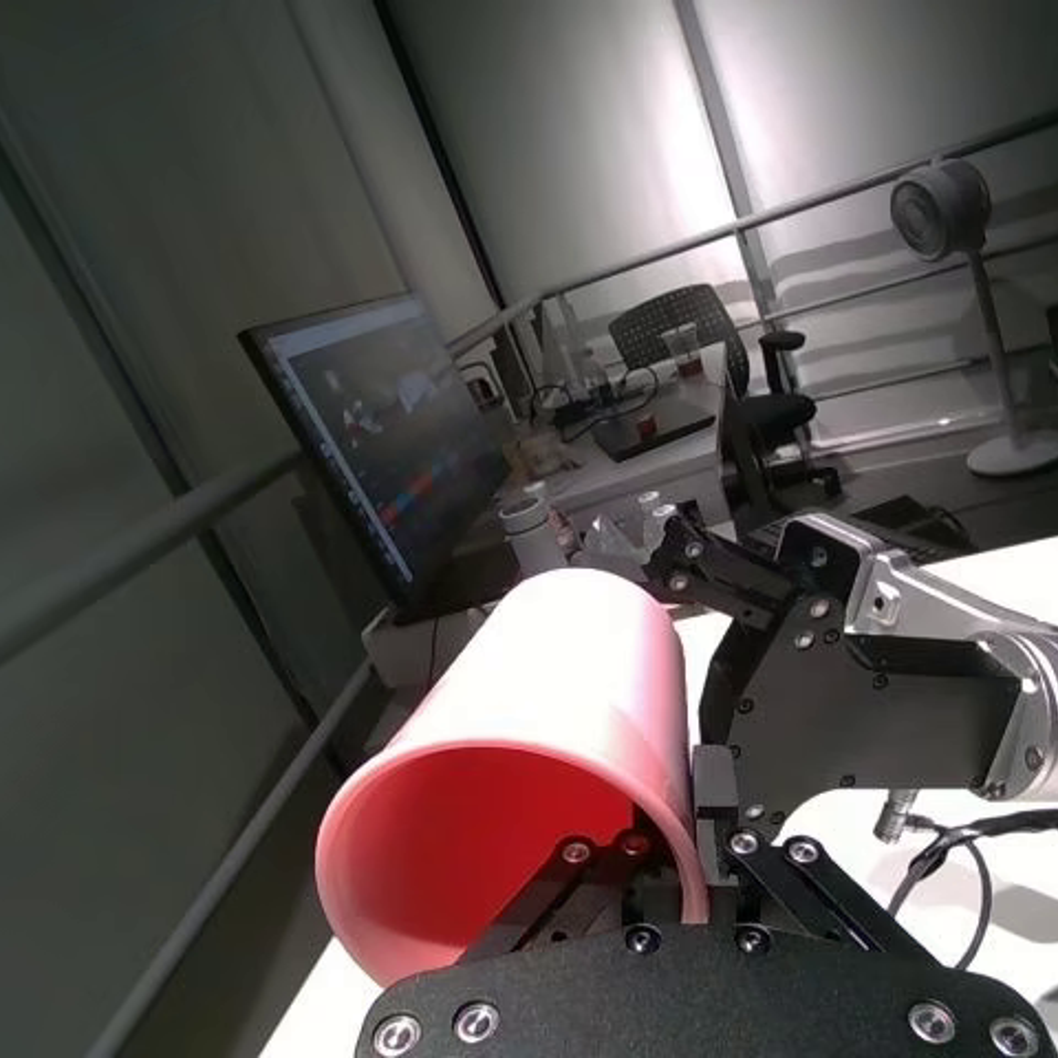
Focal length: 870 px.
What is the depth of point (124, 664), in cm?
112.2
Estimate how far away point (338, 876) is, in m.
0.15
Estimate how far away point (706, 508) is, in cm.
161.1
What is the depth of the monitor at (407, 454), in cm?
120.3
